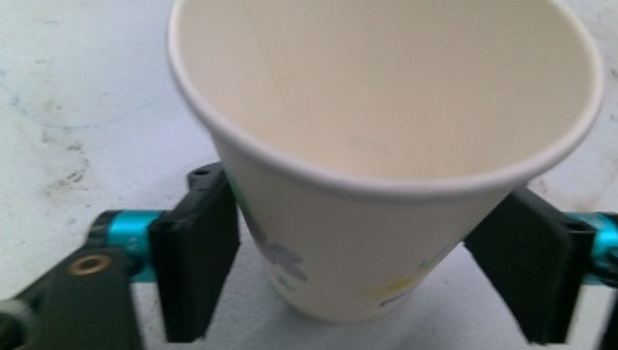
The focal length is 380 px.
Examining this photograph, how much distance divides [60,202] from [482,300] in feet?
0.48

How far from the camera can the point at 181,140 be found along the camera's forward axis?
0.509ft

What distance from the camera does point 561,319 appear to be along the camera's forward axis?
0.07 metres

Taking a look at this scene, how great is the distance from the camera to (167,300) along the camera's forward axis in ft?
0.24

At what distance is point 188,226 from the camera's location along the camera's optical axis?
6.9 cm

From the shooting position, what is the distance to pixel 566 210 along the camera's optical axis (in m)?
0.14

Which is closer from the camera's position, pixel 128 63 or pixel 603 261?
pixel 603 261

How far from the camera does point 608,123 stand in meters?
0.17

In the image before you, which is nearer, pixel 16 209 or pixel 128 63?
pixel 16 209

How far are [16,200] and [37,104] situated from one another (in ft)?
0.17

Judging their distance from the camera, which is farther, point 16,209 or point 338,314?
point 16,209

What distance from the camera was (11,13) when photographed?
0.21 metres

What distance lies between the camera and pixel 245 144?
4.5cm

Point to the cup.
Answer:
[368, 165]

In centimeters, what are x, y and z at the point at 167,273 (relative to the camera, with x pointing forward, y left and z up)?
(7.0, 2.6, -1.8)

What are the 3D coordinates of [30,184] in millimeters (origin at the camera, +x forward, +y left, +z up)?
(140, 102, -4)

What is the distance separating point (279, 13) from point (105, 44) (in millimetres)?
156

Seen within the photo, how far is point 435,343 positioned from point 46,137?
16.4cm
